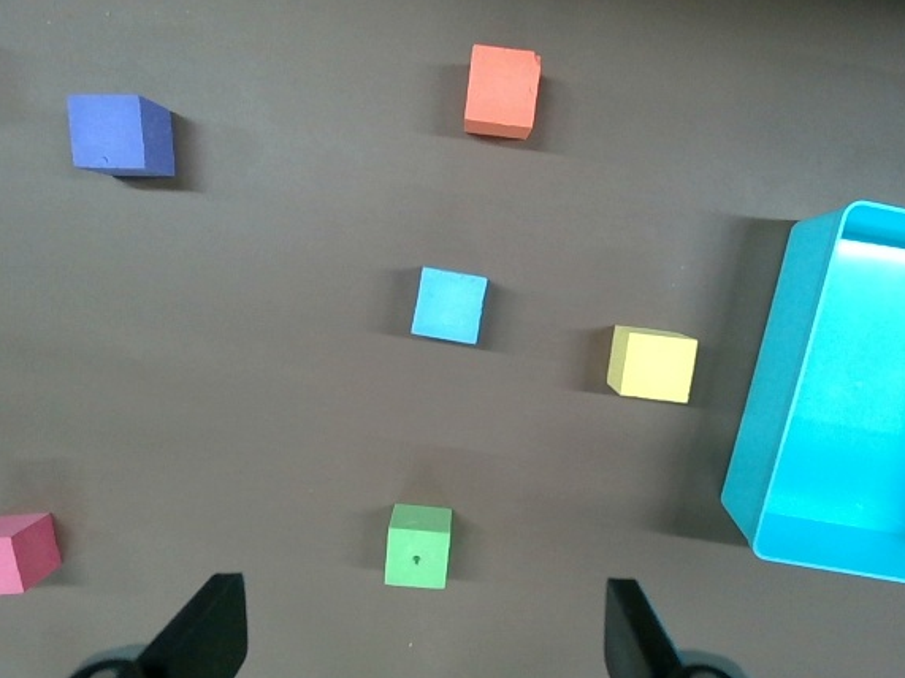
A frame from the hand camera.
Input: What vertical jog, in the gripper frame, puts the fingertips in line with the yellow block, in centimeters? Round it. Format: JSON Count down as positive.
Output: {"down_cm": -2}
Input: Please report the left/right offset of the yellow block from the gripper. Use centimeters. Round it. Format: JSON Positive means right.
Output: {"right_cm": 18}
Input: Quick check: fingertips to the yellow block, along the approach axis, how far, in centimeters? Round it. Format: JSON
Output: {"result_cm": 40}
